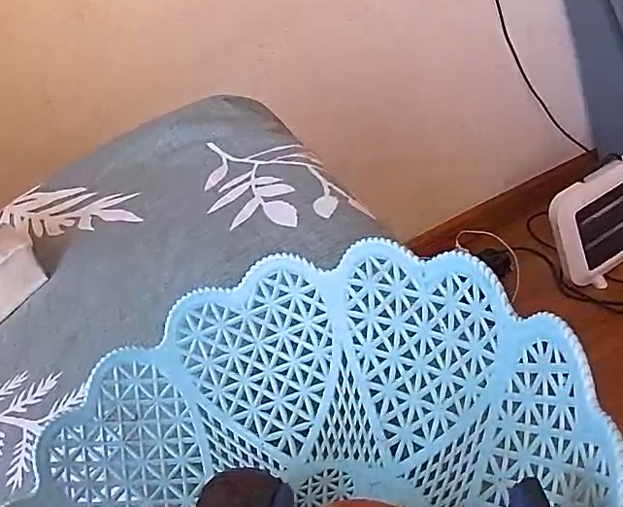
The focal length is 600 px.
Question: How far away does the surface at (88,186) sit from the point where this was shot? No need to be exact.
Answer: 0.61 metres

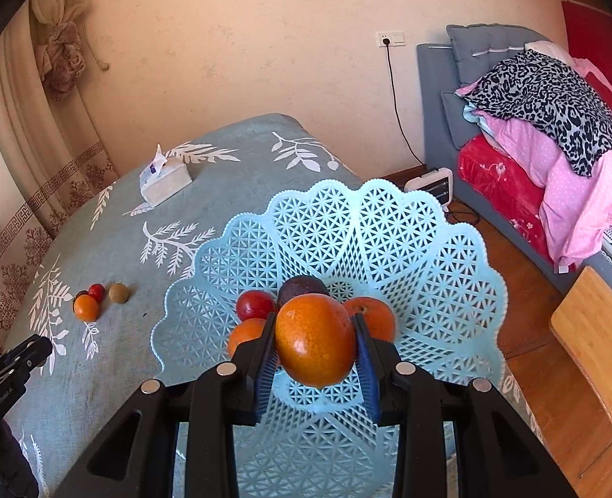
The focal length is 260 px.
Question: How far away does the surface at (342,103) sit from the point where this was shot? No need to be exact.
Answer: 1.17 metres

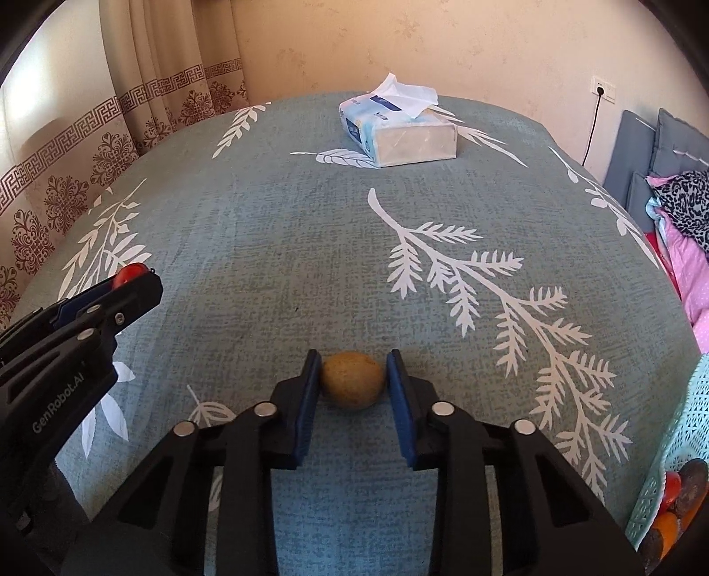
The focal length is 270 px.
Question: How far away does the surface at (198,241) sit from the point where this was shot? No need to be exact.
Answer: 0.20 metres

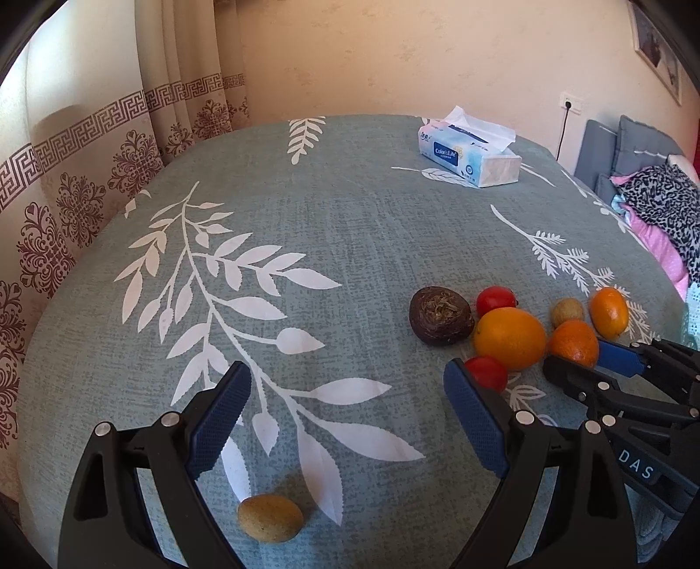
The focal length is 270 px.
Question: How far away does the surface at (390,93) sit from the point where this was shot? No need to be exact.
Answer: 0.85 metres

